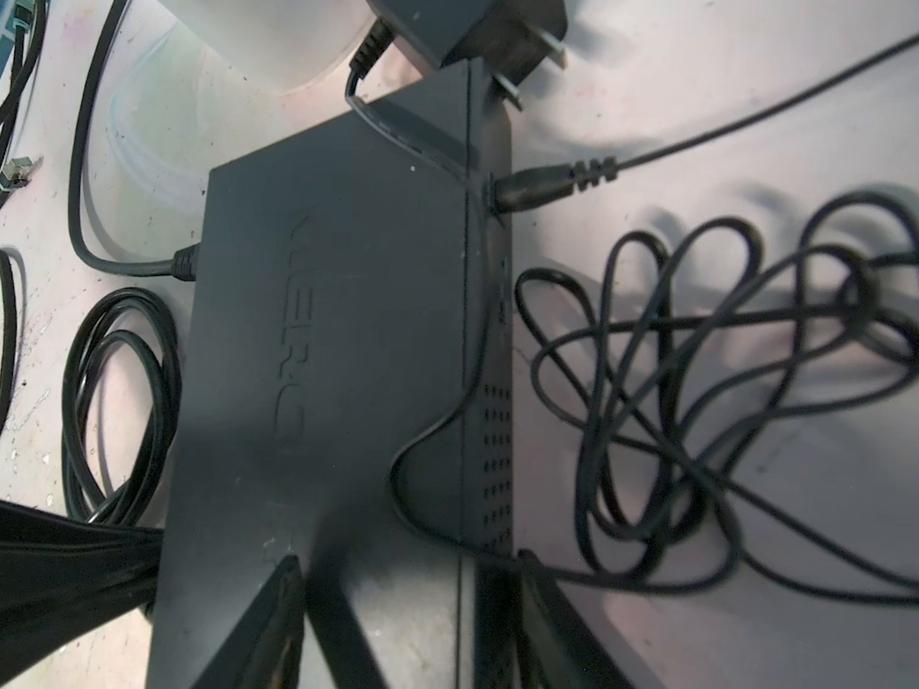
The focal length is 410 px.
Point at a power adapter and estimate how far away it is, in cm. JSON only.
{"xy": [457, 8], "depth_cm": 9.9}
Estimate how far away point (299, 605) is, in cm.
8.9
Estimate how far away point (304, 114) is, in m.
0.16
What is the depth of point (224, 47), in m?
0.16
